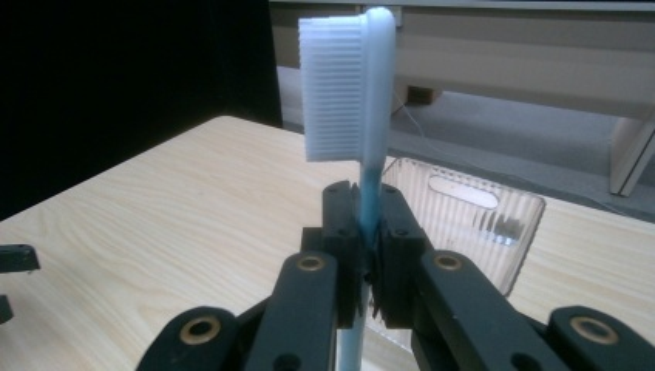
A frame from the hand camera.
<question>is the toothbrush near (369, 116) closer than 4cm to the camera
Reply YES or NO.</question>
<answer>NO</answer>
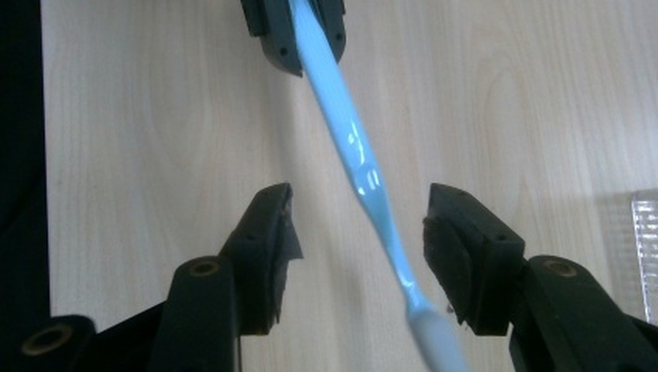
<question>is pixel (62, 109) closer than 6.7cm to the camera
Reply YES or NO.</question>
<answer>NO</answer>
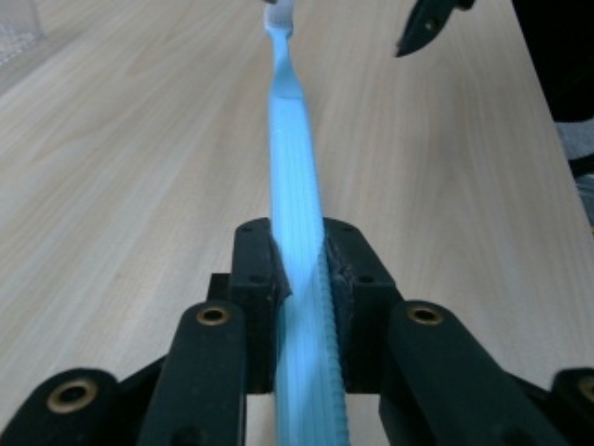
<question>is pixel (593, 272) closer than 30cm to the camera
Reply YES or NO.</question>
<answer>YES</answer>
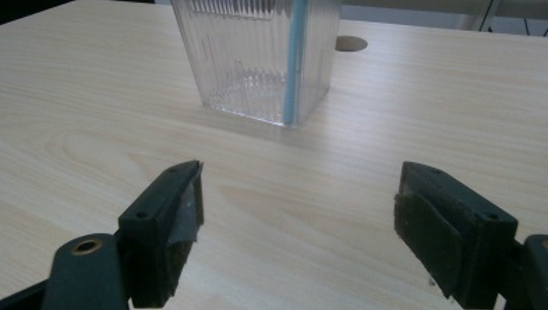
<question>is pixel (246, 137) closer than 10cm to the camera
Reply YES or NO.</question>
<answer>NO</answer>
